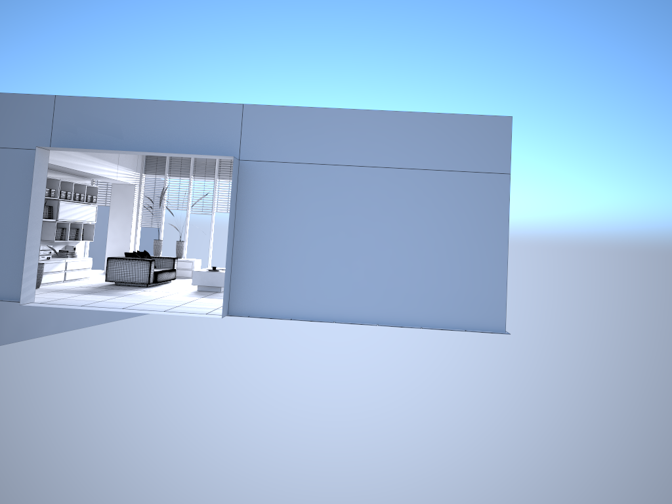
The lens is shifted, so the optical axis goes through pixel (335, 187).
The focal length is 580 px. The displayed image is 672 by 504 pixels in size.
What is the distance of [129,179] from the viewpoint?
46.3 feet

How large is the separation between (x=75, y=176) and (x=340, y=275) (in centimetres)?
747

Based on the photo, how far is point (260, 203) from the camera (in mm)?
8349

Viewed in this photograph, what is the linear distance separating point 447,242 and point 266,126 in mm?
3099

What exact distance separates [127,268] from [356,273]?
5.32 metres

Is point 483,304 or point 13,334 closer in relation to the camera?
point 483,304

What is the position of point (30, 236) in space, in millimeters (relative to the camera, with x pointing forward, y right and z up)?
(8184, -4322, -692)

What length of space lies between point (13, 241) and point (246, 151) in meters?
3.65

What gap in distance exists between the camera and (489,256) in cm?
813

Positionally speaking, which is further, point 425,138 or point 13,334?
point 13,334

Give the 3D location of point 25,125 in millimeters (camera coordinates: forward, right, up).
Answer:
(8612, -4627, 923)

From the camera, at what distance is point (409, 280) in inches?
321

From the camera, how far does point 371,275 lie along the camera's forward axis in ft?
26.8

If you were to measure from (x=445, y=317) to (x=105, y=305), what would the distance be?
492 centimetres

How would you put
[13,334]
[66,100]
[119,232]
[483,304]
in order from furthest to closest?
[13,334]
[119,232]
[66,100]
[483,304]

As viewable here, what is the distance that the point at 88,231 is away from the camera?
13111 millimetres

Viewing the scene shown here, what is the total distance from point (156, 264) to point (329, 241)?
232 inches

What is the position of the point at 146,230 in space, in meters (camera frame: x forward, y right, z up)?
(25.72, -8.42, -1.88)

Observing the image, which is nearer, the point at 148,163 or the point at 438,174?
the point at 438,174

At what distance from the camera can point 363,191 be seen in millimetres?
8295

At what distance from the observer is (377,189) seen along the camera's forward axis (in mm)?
8284

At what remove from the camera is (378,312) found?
8128mm

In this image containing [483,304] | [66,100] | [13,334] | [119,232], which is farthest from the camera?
[13,334]
